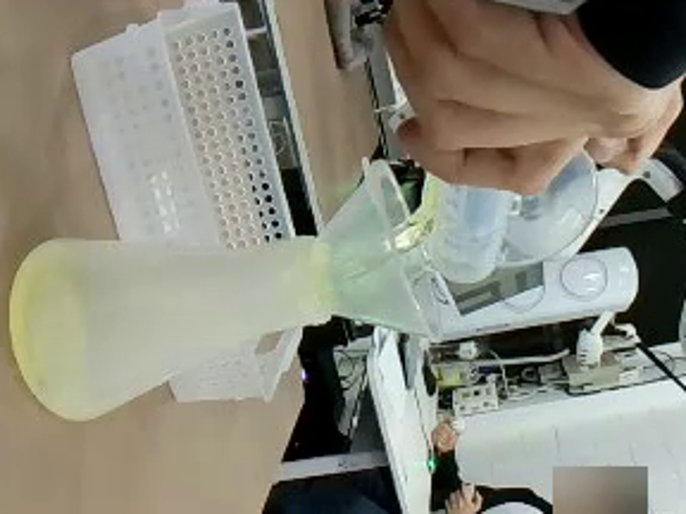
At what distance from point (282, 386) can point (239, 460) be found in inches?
6.90

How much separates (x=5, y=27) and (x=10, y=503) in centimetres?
27.1

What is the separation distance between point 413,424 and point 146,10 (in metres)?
1.807

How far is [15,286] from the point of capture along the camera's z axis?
44.8cm

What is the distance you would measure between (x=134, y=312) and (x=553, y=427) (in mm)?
4549

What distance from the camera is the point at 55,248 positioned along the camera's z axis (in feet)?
1.533

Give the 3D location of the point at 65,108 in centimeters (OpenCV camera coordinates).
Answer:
(-18.5, -9.8, 54.5)

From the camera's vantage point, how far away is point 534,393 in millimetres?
5040

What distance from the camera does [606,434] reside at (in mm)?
4499

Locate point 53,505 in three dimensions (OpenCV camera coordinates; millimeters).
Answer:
(-162, 131, 441)

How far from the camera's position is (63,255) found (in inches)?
18.24

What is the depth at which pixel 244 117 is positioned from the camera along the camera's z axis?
27.19 inches

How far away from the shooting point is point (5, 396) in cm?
42.3

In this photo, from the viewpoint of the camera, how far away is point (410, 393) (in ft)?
7.816

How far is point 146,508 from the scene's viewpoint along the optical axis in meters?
0.554

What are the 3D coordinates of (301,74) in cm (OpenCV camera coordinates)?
(-9.9, -40.1, 188.1)

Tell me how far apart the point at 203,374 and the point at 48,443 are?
0.183 metres

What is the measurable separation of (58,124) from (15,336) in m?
0.156
